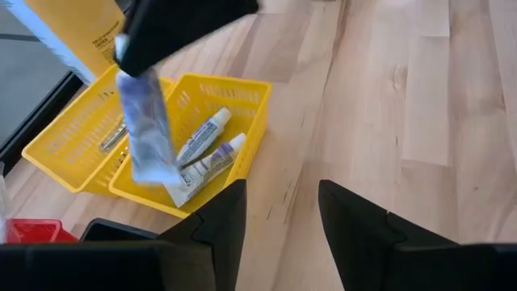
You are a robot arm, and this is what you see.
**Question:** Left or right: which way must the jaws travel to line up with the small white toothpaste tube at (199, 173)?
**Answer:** Left

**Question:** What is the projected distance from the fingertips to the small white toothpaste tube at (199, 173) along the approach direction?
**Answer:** About 14.4 centimetres

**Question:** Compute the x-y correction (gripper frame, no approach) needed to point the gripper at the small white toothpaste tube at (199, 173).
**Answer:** 7.2 centimetres left and 6.0 centimetres down

